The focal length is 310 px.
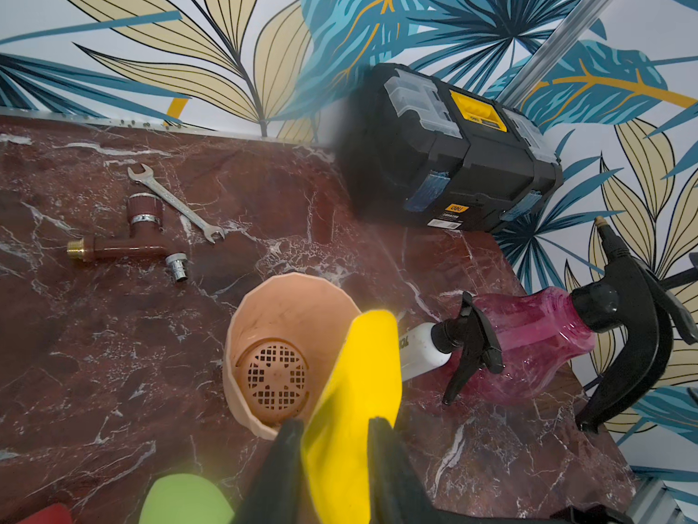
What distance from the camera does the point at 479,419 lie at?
477 millimetres

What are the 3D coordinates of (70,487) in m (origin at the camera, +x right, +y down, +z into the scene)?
(-0.231, 0.175, 0.250)

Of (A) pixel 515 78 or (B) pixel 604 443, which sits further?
(A) pixel 515 78

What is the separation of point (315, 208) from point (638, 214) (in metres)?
0.577

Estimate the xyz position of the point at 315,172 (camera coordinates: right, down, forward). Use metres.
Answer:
(-0.062, -0.155, 0.567)

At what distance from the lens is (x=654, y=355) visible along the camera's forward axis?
11.99 inches

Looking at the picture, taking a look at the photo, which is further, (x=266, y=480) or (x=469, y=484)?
(x=469, y=484)

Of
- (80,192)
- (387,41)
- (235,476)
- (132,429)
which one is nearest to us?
(132,429)

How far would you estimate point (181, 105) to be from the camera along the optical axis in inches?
18.46

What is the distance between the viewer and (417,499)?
6.4 cm

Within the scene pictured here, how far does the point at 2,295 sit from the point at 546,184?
2.606ft

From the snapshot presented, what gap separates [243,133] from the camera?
55.2cm

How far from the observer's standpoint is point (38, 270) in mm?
305

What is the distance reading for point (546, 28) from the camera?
0.627m

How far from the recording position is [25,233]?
0.313m

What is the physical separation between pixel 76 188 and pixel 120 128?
0.113 meters

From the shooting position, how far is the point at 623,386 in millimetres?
318

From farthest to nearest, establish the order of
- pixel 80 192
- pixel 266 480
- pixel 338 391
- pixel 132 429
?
pixel 80 192 > pixel 132 429 > pixel 338 391 > pixel 266 480

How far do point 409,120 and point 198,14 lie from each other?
0.304 meters

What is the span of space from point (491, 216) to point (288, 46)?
1.567 ft

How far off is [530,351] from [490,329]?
0.487 feet

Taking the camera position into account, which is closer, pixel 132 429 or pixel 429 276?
pixel 132 429

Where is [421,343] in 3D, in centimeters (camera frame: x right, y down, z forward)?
(8.1, 8.6, 35.9)
